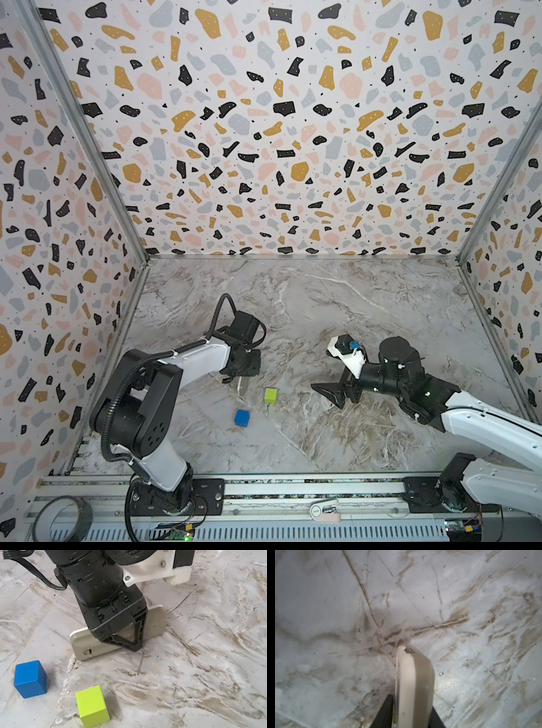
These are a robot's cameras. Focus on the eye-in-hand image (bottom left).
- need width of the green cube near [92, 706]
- Approximately 0.030 m
